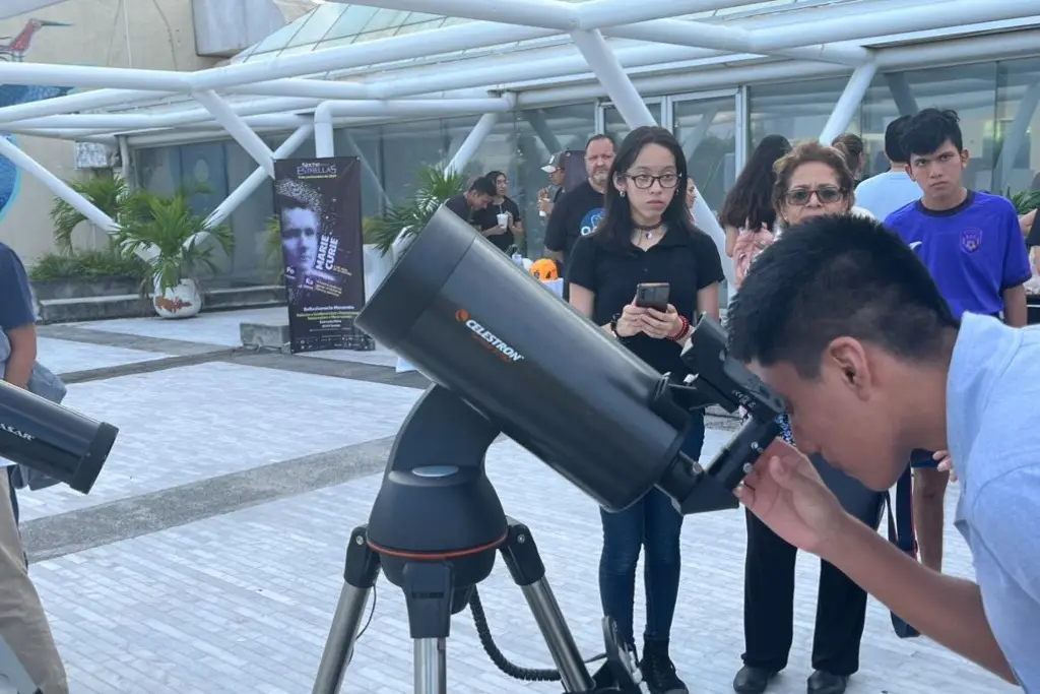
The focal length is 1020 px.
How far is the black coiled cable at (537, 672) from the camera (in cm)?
205.3
